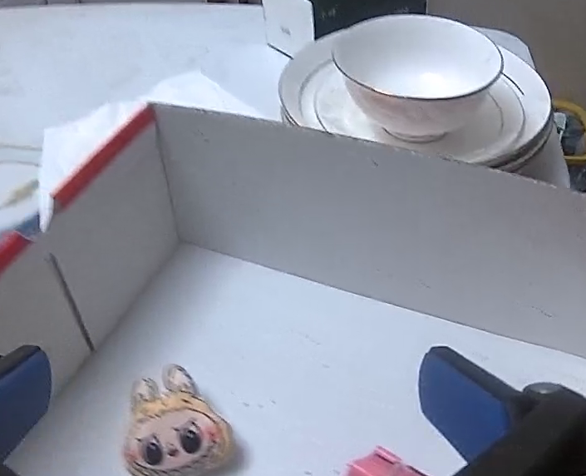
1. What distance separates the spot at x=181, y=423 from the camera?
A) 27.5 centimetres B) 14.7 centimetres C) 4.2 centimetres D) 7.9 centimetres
A) 27.5 centimetres
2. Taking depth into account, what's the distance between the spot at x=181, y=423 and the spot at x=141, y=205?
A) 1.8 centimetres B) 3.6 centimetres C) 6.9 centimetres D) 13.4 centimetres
D) 13.4 centimetres
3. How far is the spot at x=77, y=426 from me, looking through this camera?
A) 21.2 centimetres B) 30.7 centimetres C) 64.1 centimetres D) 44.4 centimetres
B) 30.7 centimetres
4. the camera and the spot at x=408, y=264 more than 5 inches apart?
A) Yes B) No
A) Yes
